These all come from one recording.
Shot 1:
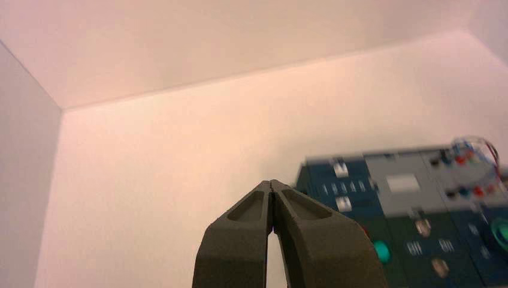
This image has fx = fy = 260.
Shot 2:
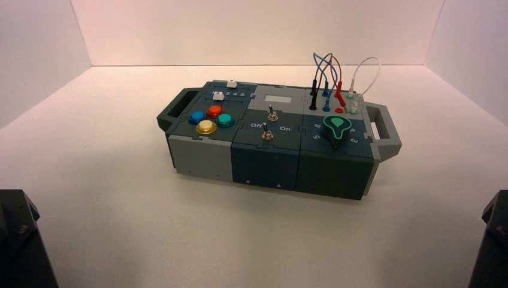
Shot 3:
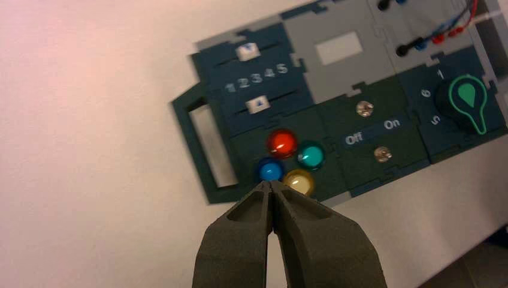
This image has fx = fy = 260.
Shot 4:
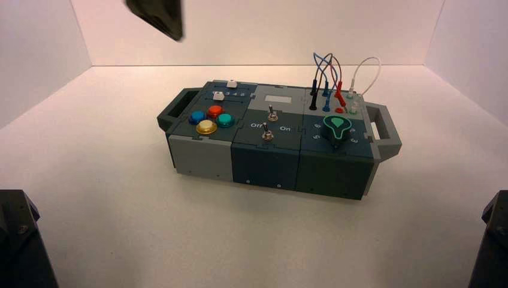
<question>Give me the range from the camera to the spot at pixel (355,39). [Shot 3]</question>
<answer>287 mm</answer>
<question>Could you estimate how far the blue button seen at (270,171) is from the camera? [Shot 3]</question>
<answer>268 mm</answer>
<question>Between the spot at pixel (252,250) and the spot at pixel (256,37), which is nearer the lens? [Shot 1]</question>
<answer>the spot at pixel (252,250)</answer>
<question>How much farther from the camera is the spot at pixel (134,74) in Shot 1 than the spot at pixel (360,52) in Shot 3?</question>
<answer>305 mm</answer>
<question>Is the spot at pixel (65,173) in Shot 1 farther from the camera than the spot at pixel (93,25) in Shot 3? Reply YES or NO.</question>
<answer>YES</answer>
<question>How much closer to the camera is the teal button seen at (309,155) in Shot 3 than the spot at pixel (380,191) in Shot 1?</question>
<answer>138 mm</answer>
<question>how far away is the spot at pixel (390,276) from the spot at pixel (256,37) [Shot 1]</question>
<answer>527 mm</answer>
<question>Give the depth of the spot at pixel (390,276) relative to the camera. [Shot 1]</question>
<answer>345 mm</answer>
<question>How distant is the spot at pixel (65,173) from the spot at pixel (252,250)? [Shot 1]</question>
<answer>594 mm</answer>
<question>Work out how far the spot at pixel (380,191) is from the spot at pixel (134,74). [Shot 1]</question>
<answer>558 mm</answer>
